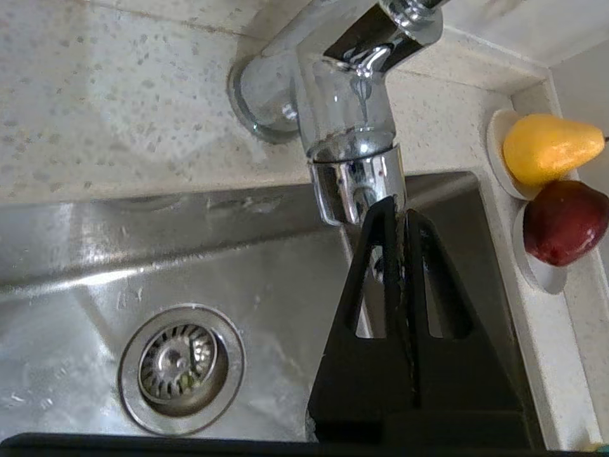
What width must the gripper clear to close on the apple, in cm? -> From the image, the width of the apple is estimated at 7.5 centimetres.
What depth does the camera see the apple at, in cm? -> The camera's distance to the apple comes out to 39.8 centimetres.
